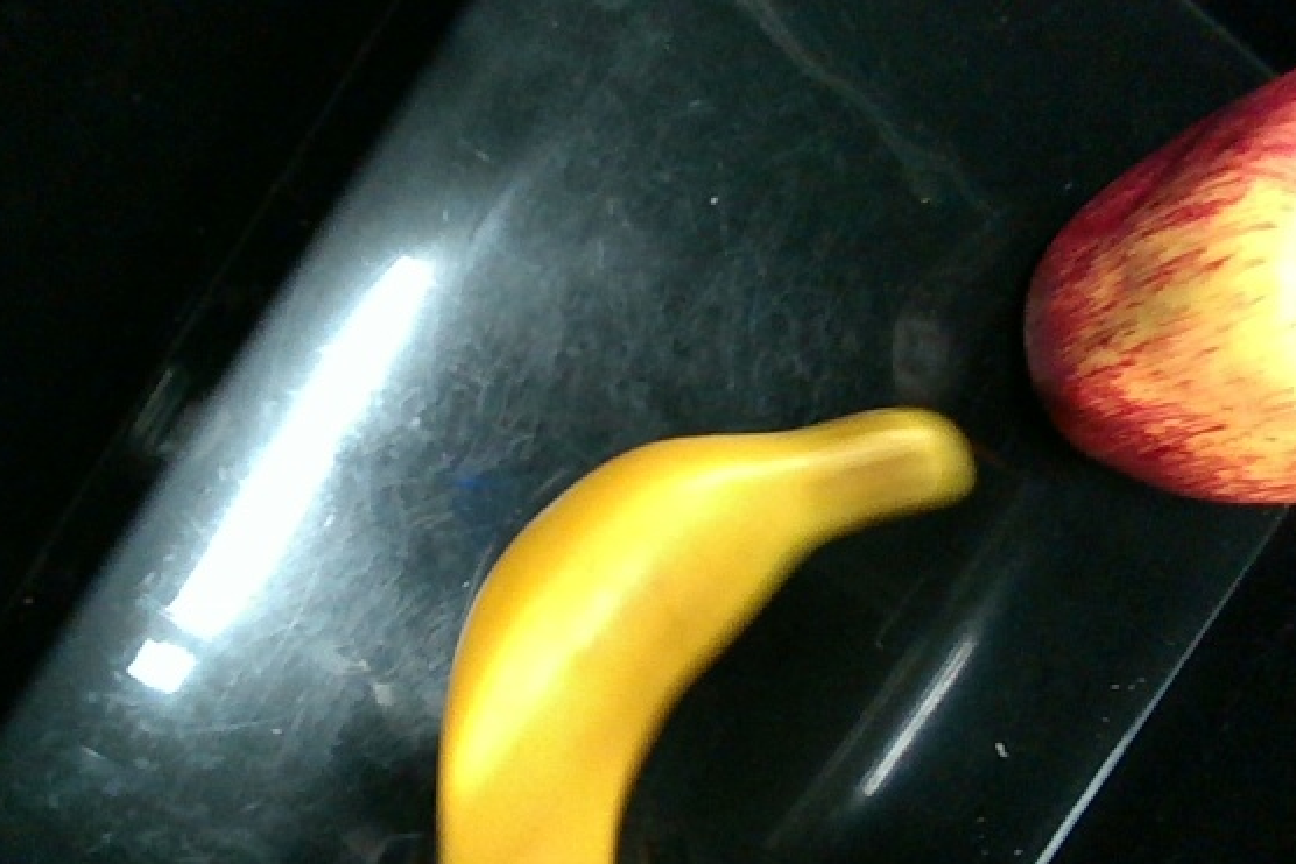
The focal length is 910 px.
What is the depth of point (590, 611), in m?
0.137
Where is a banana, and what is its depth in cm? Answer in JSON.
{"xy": [649, 564], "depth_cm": 13.9}
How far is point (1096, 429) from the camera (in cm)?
16.9
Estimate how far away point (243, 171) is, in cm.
16.8
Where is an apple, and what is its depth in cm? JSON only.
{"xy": [1178, 308], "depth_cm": 14.2}
